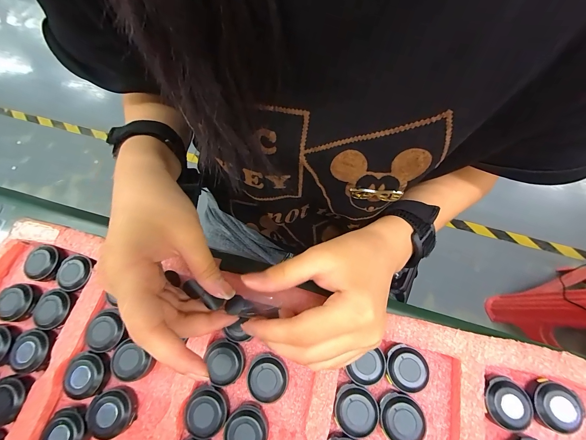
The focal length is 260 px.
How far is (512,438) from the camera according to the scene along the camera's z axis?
0.552ft

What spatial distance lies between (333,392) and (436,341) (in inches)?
3.23

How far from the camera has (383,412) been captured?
0.566ft

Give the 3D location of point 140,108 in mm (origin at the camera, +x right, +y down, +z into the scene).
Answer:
(-144, -106, 243)

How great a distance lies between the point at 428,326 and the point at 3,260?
353 mm

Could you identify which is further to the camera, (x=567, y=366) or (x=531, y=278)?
(x=531, y=278)

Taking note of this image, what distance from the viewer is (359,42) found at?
4.63 inches

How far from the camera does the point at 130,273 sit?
13.1cm

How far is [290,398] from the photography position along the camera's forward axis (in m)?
0.185

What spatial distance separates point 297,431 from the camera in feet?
0.585

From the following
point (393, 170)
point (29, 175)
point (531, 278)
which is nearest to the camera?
point (393, 170)

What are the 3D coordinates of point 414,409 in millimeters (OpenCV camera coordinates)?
(81, 126, 170)

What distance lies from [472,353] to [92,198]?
1387 millimetres

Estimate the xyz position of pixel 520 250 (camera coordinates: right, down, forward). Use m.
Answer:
(0.933, 0.125, 1.051)

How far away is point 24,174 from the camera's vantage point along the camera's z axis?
1.186 metres

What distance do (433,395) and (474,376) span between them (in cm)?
3.1

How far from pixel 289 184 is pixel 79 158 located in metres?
1.433

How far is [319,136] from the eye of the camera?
15.8 cm

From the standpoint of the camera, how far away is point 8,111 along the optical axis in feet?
4.483

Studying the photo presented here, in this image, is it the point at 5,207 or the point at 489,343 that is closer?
the point at 489,343

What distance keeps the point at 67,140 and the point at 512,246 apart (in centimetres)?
209.2

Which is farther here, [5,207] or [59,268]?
[5,207]

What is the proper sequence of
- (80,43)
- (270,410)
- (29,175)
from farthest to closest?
(29,175) → (80,43) → (270,410)
